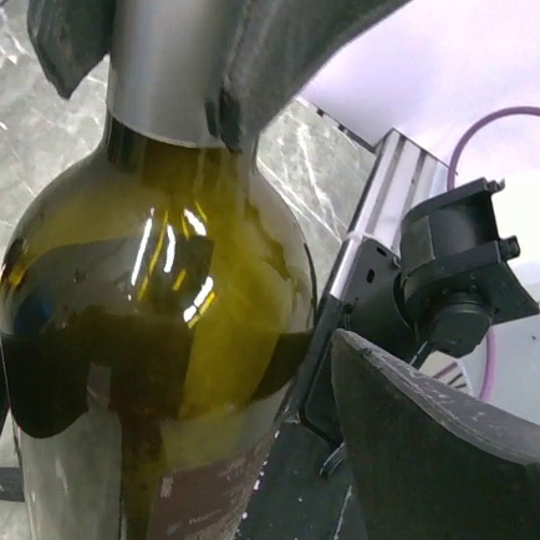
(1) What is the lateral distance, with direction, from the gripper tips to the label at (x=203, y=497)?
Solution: 8 millimetres right
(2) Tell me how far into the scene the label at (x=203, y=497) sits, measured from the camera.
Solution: 121 millimetres
